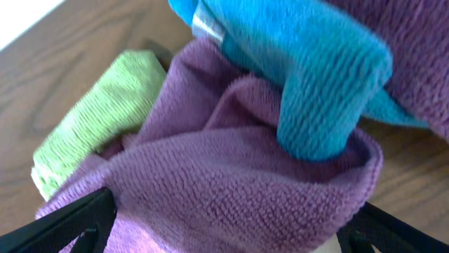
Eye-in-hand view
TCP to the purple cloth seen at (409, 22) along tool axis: 2 cm
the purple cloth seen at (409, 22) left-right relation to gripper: right
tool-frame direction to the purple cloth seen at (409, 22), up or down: up
